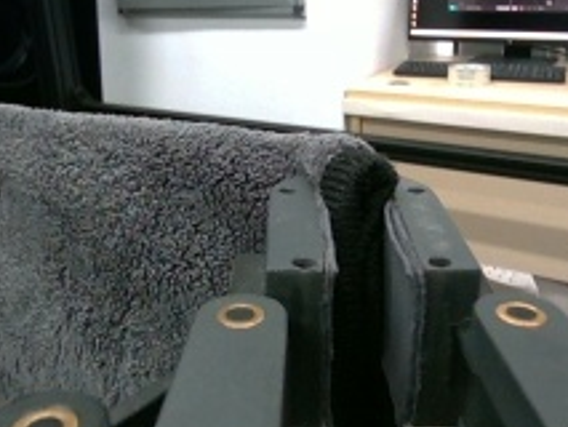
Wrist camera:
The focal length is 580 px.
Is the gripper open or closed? The gripper is partly open, with a gap between its jaws.
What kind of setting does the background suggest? An indoor office or lab
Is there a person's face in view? No, there isn't.
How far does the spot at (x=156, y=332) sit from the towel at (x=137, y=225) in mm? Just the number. 25
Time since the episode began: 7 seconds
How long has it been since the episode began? 7 seconds
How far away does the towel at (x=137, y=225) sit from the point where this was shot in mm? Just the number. 136
